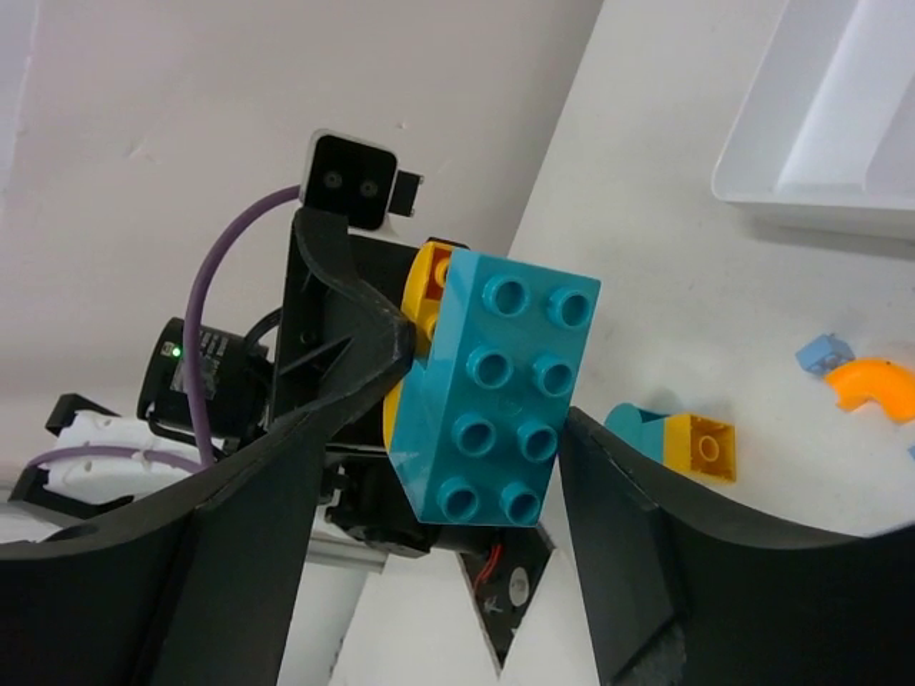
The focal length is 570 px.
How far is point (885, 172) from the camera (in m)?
0.222
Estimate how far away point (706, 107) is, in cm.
39.9
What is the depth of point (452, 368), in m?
0.128
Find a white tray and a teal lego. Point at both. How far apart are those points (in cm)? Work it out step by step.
White tray: at (818, 153), depth: about 29.3 cm
Teal lego: at (483, 403), depth: about 13.0 cm
Offset across the image: about 21.5 cm
Depth offset = 29.3 - 13.0 = 16.3 cm
Total distance = sqrt(offset across the image^2 + depth offset^2) = sqrt(21.5^2 + 16.3^2) = 27.0 cm
